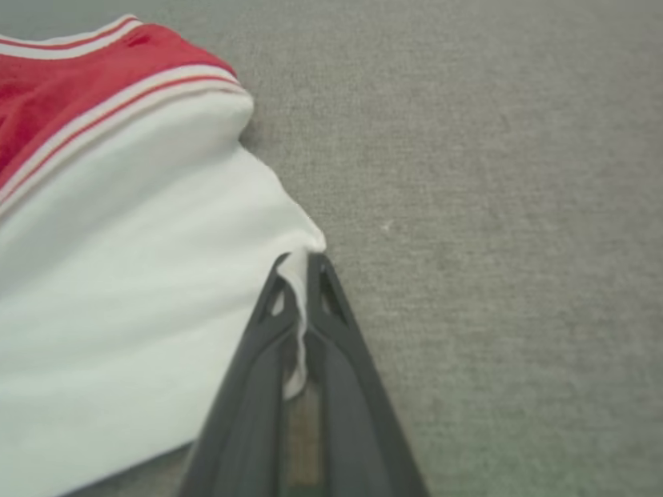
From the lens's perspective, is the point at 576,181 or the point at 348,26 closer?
the point at 576,181

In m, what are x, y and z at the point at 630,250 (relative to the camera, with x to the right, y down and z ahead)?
(0.077, 0.000, 0.105)

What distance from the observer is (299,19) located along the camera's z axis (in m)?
0.190

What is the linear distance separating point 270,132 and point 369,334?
8.0 cm

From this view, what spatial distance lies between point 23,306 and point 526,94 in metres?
0.172

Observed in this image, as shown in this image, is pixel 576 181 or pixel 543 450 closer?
pixel 543 450

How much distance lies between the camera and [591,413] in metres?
0.084

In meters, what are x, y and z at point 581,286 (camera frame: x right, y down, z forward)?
(0.061, 0.009, 0.100)

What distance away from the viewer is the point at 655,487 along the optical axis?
0.253 ft

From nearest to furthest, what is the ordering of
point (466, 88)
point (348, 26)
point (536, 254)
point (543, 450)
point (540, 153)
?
point (543, 450)
point (536, 254)
point (540, 153)
point (466, 88)
point (348, 26)

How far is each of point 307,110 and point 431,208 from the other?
0.061 meters

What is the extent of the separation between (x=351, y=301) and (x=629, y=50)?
16.1cm

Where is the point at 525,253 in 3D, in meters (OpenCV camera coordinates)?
(0.050, 0.001, 0.105)

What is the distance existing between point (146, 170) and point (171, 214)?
0.049 ft

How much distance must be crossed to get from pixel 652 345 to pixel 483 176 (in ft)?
0.194

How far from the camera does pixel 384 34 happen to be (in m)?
0.175

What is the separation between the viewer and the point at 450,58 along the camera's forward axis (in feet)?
0.523

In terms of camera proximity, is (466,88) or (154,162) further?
(466,88)

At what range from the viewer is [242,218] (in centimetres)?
11.2

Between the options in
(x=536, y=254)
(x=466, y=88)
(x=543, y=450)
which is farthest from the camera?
(x=466, y=88)

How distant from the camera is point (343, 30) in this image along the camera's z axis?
18.0 centimetres

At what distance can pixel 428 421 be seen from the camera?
84mm

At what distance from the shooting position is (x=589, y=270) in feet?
0.335
